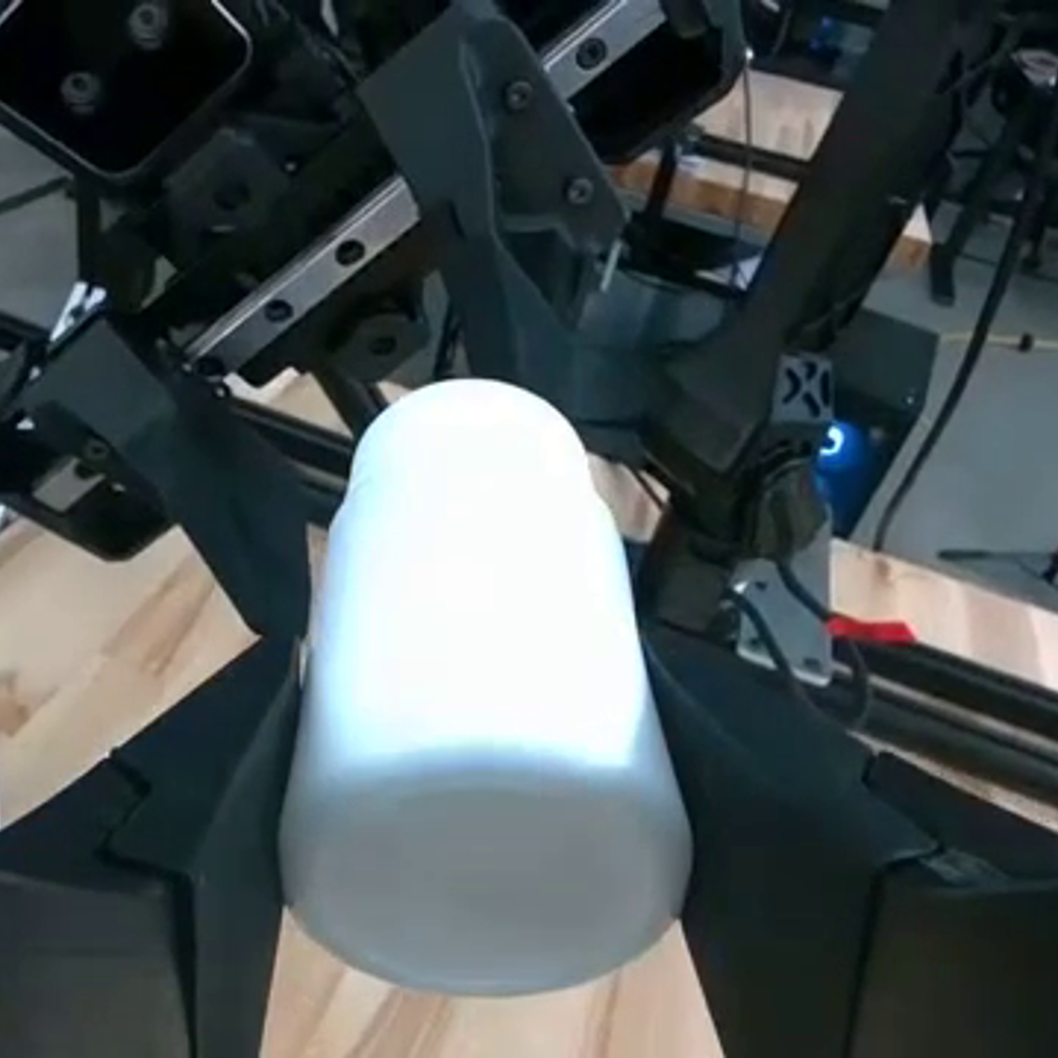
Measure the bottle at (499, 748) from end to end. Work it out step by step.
True span ≈ 7.0 cm
Endpoints: (462, 992), (552, 408)
Apparent span = sqrt((552 - 462)^2 + (992 - 408)^2) = 591 px
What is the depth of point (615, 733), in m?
0.081
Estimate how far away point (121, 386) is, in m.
0.187
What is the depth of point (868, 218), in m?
0.397
